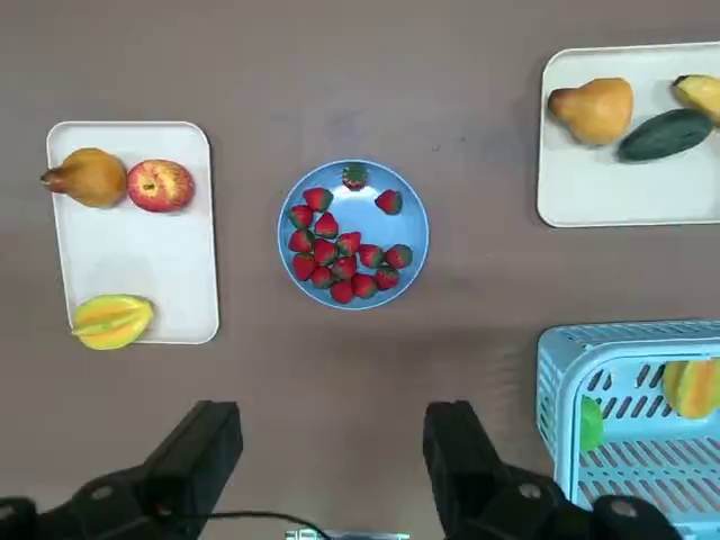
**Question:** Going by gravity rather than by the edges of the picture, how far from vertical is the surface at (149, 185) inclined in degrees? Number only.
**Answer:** 84

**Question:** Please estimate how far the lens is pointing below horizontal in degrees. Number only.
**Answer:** 79

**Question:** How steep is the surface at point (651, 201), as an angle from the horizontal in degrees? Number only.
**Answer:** 0

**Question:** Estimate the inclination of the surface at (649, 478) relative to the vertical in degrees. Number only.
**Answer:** 3

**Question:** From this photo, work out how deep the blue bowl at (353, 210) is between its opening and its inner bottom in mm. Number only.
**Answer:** 20

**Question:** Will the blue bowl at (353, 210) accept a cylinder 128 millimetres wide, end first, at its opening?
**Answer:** Yes.

